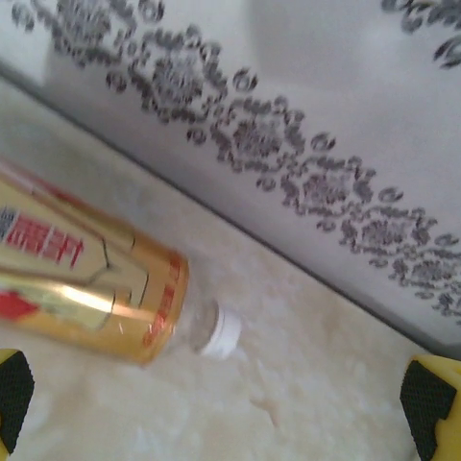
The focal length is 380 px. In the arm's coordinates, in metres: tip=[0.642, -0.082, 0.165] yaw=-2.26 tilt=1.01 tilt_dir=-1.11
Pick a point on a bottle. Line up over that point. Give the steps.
Bottle: pixel (9, 247)
Spot straight below the gripper: (72, 387)
Offset right in the picture ≈ -0.048 m
Offset up in the picture ≈ 0.049 m
Picture right, in the arm's axes = (cos(yaw), sin(yaw)) = (cos(-2.26), sin(-2.26)) = (-0.636, -0.772)
Picture up, in the arm's axes = (-sin(yaw), cos(yaw)) = (0.772, -0.636)
Move = offset right * picture right + offset up * picture up = -0.048 * (-0.636, -0.772) + 0.049 * (0.772, -0.636) = (0.068, 0.006) m
Goal = tip + move = (0.642, -0.082) + (0.068, 0.006) = (0.710, -0.076) m
Distance to move = sqrt(0.068^2 + 0.006^2) = 0.068 m
Already lined up (within 0.02 m)? 0.068 >= 0.02, so no
